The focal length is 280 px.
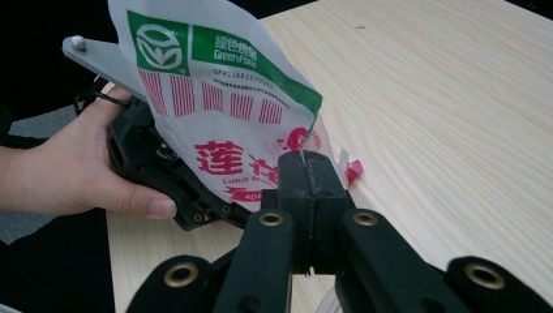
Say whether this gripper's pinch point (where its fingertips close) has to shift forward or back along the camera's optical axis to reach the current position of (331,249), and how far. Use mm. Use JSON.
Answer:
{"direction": "back", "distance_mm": 32}

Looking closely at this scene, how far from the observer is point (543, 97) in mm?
301

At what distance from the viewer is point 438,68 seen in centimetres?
34.5

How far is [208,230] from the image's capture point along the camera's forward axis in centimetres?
24.5

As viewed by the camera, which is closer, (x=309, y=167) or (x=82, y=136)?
(x=309, y=167)

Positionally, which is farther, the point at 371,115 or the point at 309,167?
the point at 371,115

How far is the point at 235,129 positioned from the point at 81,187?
12.6 centimetres

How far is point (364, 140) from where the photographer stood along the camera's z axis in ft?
0.945

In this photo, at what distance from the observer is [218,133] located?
13.8 cm

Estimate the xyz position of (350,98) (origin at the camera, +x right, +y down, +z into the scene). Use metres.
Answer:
(0.085, -0.067, 0.327)

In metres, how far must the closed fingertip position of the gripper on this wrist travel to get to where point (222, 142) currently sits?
0.051

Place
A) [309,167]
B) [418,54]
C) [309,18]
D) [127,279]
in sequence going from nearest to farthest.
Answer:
[309,167]
[127,279]
[418,54]
[309,18]

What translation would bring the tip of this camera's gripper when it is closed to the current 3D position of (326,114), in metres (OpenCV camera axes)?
(0.047, -0.053, 0.202)

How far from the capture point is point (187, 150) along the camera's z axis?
145 mm

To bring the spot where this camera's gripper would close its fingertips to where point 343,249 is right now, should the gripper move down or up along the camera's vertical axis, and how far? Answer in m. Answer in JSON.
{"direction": "down", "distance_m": 0.017}

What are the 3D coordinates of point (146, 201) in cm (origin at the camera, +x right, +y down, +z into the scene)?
(-8.7, 3.1, 19.0)

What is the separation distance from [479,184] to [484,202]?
1.8 cm

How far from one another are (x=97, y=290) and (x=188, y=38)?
1.098 feet

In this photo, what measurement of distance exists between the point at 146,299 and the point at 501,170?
0.304m

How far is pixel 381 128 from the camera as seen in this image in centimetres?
29.5

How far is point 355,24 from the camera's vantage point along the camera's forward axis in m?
0.420

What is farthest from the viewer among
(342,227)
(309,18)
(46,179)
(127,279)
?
(309,18)

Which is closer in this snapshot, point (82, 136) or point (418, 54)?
point (82, 136)

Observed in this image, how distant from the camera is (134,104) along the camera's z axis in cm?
18.9

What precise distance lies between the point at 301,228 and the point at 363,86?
293mm

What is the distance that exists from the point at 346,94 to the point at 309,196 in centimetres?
27.4

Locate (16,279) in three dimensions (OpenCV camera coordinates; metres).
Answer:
(-0.291, 0.139, 0.317)
